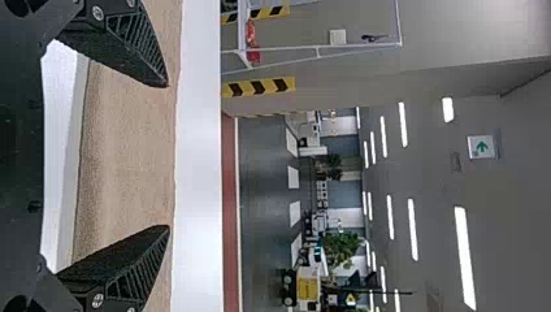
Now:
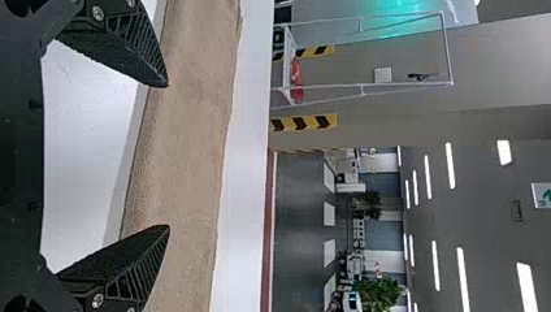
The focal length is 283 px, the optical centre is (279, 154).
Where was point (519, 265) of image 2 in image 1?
[456, 209]
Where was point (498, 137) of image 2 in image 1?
[443, 95]
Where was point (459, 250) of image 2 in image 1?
[409, 201]
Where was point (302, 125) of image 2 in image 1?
[260, 89]
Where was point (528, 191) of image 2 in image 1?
[465, 144]
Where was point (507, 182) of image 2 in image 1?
[450, 137]
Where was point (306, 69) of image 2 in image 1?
[260, 31]
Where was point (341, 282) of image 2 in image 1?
[306, 240]
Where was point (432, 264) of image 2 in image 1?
[387, 216]
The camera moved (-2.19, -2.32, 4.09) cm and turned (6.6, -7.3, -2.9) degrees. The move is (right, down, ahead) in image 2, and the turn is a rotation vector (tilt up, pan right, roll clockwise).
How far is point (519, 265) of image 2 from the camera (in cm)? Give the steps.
Same point in image 1: (456, 209)
Lens distortion: small
Corrected for the turn = (456, 209) rotated by (-6.6, 7.3, 2.9) degrees = (514, 262)
Disparity in x = 514 - 519 = -5 px, too small to triangulate
Depth by eye ≈ 320.5 cm
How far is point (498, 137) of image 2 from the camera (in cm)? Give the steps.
Same point in image 1: (443, 95)
Lens distortion: small
Corrected for the turn = (443, 95) rotated by (-6.6, 7.3, 2.9) degrees = (494, 135)
Disparity in x = 494 - 498 = -4 px, too small to triangulate
Depth by eye ≈ 239.8 cm
